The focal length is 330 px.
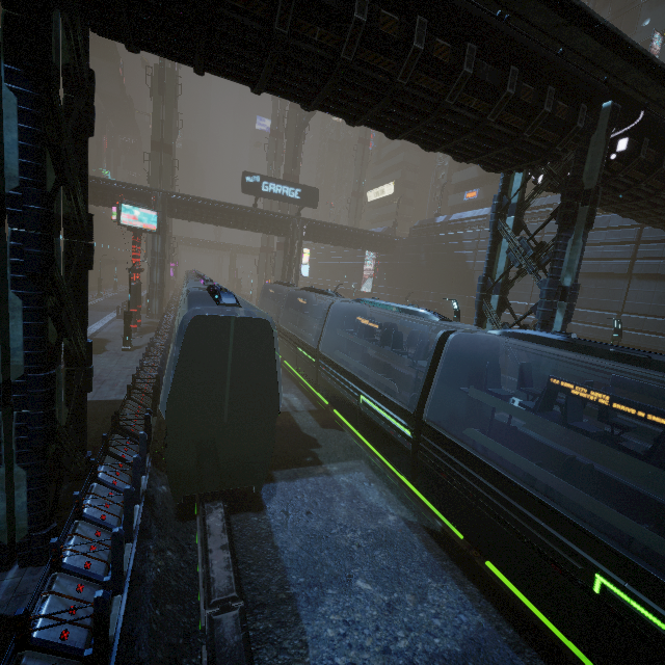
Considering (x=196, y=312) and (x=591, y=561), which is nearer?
(x=591, y=561)

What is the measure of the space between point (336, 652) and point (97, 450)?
843 cm

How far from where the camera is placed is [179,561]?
7.64m

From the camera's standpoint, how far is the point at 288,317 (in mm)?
24578

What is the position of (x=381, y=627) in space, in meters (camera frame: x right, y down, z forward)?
(1.03, 6.12, 6.91)

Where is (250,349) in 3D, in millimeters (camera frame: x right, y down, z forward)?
(-2068, 435, 8430)

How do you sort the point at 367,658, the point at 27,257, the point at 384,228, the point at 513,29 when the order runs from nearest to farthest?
the point at 27,257
the point at 367,658
the point at 513,29
the point at 384,228

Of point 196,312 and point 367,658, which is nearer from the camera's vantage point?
point 367,658

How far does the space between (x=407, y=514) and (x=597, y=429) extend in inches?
246

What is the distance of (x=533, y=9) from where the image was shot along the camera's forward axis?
23.6 ft

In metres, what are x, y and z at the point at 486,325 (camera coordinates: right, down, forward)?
(6.29, -0.28, 13.55)

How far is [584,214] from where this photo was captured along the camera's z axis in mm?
10391

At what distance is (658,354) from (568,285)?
220 inches

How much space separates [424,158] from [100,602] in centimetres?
7220

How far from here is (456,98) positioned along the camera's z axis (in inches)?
303

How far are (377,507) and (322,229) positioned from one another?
105 ft

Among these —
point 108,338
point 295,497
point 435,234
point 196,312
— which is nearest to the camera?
point 295,497

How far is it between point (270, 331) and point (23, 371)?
470 centimetres

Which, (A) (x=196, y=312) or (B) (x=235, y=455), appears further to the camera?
(A) (x=196, y=312)

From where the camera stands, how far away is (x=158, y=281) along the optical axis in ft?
106

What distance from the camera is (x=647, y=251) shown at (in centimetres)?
1894

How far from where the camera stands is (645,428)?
6918mm

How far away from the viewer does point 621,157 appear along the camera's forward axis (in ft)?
33.9
